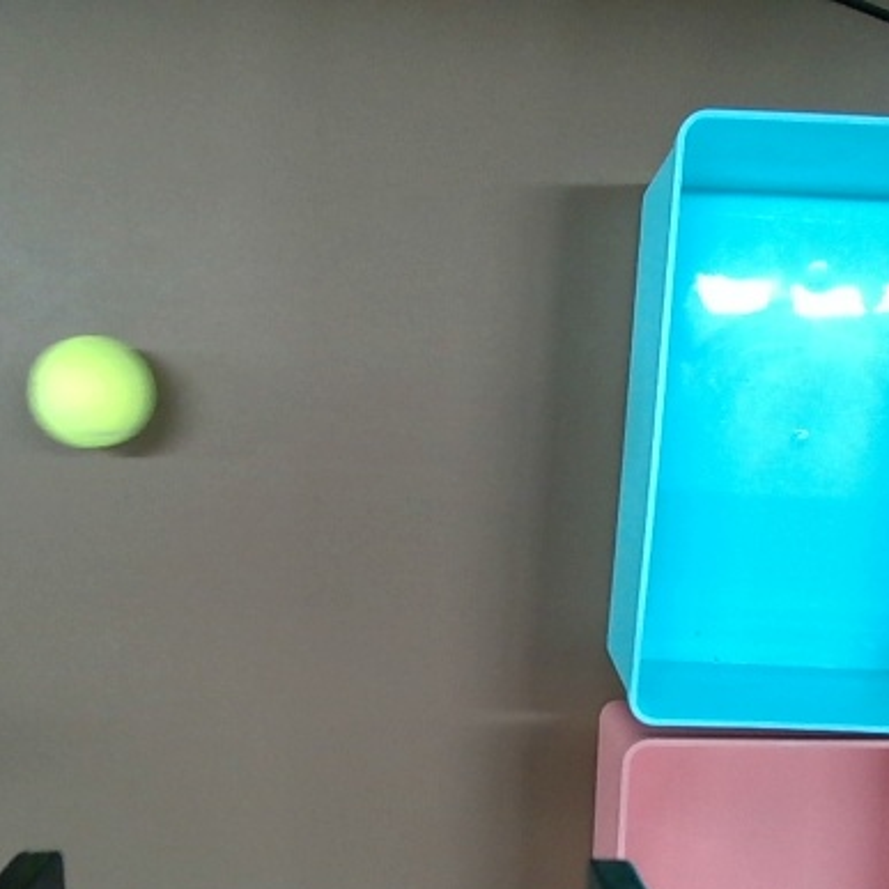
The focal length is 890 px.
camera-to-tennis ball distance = 50.9 cm
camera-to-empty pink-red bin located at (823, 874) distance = 60.2 cm
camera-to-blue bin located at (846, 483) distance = 56.5 cm
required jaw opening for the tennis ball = 7.6 cm
